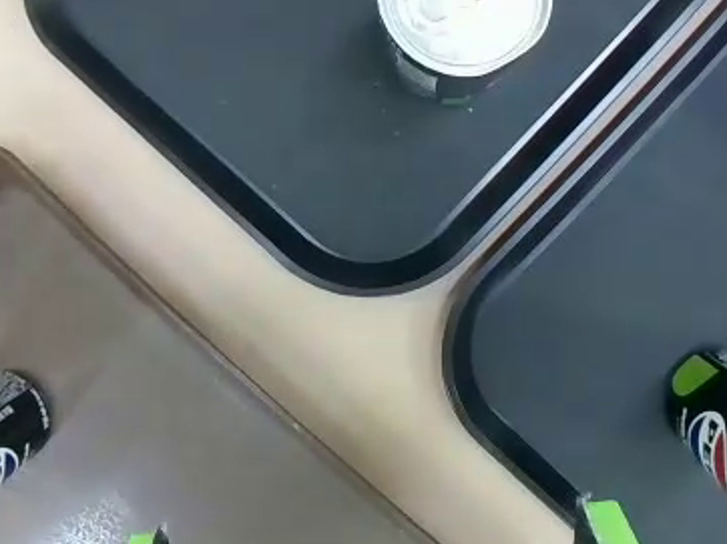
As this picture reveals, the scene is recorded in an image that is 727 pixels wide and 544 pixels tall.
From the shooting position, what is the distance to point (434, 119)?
32.5 cm

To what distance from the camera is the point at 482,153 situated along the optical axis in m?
0.327

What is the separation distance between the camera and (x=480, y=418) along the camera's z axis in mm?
343

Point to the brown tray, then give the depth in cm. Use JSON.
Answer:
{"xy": [241, 516], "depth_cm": 36.3}

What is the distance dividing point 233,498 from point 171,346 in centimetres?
8.7

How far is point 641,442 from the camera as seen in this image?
0.349m

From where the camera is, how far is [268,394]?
351 mm

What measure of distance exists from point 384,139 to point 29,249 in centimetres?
18.6

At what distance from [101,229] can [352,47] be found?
149mm

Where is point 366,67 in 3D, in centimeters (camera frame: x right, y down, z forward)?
(0.2, -9.4, 32.3)

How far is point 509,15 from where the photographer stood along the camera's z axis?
209 mm

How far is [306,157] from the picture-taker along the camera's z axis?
33.1 centimetres

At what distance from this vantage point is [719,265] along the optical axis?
331 mm

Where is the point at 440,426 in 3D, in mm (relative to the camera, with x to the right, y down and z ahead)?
(39, 76, 352)

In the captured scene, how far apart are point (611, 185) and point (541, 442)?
132 millimetres
